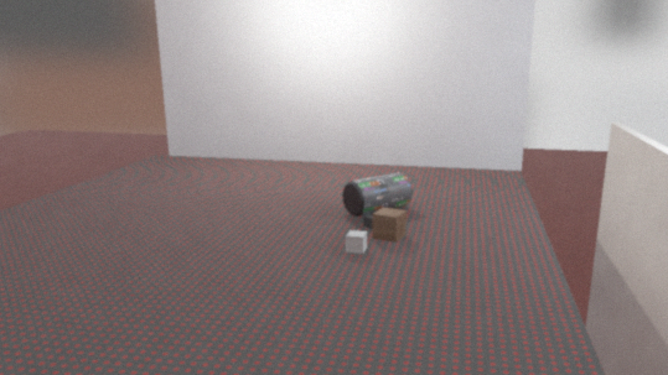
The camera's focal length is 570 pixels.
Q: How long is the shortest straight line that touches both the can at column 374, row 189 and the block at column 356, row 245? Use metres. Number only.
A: 0.136
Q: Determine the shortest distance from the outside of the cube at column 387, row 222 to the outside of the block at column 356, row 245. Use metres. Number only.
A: 0.043
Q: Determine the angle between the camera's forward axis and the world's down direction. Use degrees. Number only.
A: 76
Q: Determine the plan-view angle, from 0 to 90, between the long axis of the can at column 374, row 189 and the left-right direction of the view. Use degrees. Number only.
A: 34
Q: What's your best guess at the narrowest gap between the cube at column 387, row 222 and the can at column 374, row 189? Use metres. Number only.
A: 0.067
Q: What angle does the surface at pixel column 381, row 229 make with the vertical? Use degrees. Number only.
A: 0
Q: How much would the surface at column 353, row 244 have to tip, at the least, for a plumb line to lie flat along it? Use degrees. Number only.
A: 0
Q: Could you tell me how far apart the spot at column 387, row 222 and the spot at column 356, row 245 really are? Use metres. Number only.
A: 0.077
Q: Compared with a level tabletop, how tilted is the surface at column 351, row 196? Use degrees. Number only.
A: 90
